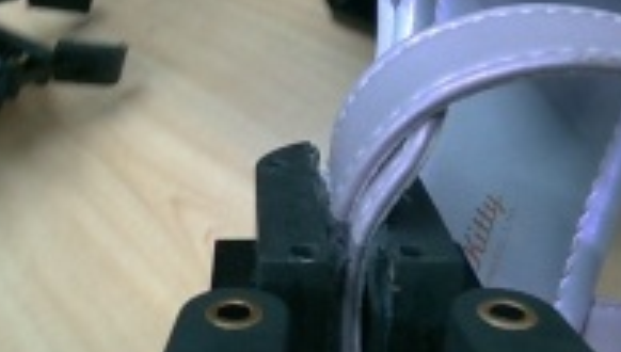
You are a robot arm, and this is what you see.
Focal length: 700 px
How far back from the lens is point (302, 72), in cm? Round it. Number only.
35
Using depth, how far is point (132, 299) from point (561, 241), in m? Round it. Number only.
0.22
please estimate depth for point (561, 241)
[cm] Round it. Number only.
12
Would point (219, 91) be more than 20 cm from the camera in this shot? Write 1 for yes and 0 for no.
1
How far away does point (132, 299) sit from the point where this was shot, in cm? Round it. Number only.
31
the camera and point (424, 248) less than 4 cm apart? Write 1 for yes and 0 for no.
0
